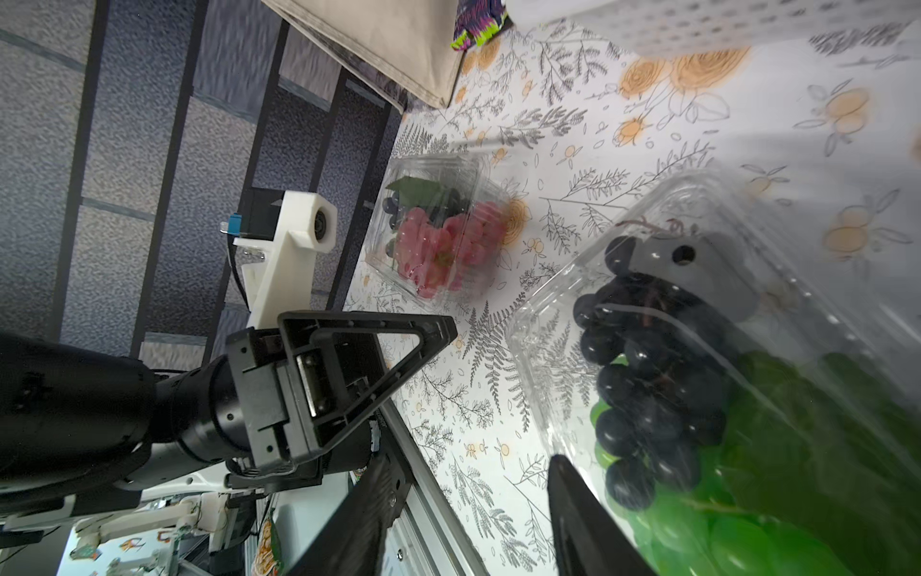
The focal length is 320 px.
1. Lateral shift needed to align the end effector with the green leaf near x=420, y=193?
Left: 1.8 in.
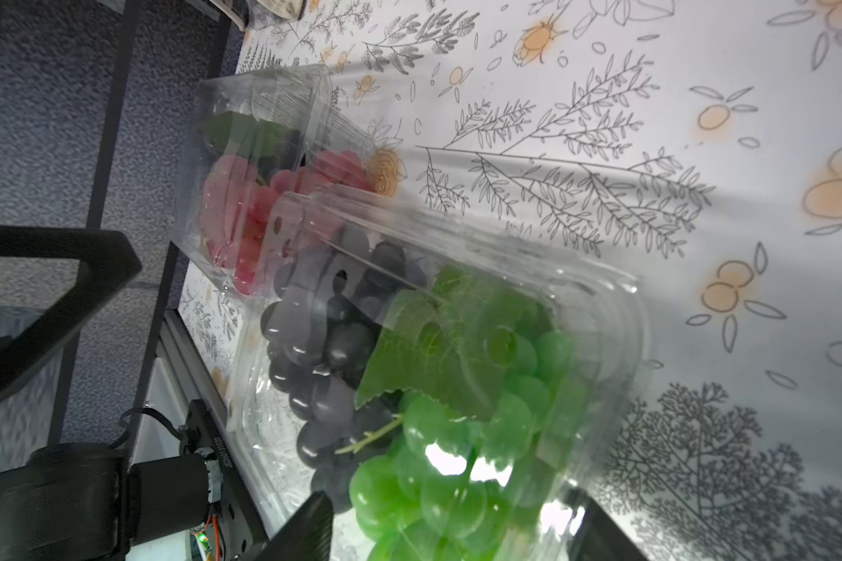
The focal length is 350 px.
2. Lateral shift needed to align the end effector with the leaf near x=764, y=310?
Right: 3.9 in.
